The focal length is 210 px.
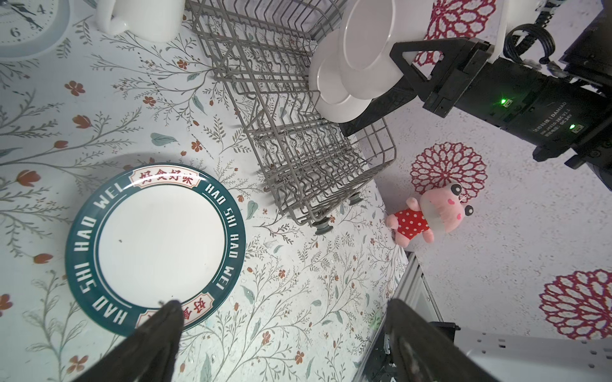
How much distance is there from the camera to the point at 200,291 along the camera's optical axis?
250 millimetres

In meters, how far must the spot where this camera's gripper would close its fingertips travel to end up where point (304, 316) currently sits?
0.303

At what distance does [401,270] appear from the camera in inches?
24.00

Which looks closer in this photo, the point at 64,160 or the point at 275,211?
the point at 64,160

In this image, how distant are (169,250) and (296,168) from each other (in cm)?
25.1

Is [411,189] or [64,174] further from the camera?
[411,189]

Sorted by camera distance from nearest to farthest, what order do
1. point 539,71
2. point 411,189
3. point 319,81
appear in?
1. point 539,71
2. point 319,81
3. point 411,189

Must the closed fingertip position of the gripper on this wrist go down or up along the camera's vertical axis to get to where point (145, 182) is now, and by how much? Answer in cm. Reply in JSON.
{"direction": "up", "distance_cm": 5.8}

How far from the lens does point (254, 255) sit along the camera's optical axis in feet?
1.076

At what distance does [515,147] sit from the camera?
48.0cm

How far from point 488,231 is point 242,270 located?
0.638 m

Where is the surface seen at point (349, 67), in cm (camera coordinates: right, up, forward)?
(9.6, 18.9, 35.3)

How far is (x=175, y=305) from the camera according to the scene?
0.255 feet

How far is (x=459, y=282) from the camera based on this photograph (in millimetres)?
640

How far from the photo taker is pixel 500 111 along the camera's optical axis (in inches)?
8.74

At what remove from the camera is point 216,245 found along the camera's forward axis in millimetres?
279

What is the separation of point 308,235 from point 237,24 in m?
0.415

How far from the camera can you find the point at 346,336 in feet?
1.341

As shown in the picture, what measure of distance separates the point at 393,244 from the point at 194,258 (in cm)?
55.1

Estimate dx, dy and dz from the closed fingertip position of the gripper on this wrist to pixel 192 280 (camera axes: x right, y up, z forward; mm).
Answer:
(-116, -50, 156)

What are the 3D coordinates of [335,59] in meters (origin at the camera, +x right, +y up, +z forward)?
(0.087, 0.244, 0.426)

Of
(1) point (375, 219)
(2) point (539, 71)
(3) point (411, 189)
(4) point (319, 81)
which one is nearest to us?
(2) point (539, 71)

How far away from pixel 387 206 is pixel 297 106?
17.50 inches

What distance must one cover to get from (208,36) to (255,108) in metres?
0.134

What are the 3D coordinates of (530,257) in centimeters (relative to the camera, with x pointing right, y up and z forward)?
(58.6, -15.6, 52.2)

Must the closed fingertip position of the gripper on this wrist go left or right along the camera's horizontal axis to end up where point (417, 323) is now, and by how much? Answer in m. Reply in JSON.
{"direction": "right", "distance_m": 0.042}

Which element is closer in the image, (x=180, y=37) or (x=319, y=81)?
(x=180, y=37)
